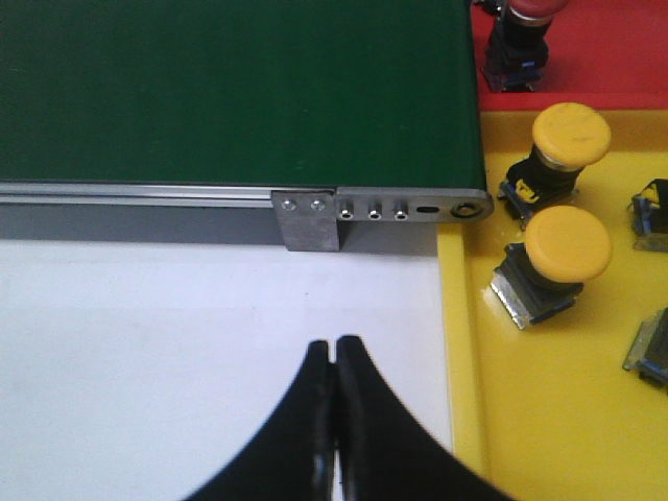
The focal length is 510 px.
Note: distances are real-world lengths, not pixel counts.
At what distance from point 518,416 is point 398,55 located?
0.213 meters

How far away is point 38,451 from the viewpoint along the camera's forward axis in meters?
0.282

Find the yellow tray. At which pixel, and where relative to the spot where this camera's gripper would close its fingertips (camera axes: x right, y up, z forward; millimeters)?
(553, 416), offset (115, -63, 158)

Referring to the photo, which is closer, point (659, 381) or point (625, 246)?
point (659, 381)

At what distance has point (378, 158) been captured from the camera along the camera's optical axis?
27.2 cm

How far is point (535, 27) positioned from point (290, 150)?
173 millimetres

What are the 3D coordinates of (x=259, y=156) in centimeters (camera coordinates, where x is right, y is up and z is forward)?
(-3.8, 4.4, 27.7)

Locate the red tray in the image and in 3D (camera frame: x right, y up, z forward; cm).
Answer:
[616,53], at (21.1, 13.6, 38.3)

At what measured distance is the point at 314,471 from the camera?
0.067m

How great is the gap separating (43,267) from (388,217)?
8.83 inches

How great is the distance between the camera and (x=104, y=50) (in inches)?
12.38

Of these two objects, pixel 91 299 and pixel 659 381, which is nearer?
pixel 659 381

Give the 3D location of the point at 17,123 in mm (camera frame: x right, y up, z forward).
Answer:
(-177, 65, 293)

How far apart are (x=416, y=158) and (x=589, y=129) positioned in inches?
3.40

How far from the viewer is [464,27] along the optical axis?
312 mm

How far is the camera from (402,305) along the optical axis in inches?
12.15

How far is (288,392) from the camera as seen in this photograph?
8.9cm

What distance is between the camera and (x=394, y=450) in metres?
0.071

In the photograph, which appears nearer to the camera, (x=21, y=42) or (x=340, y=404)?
(x=340, y=404)
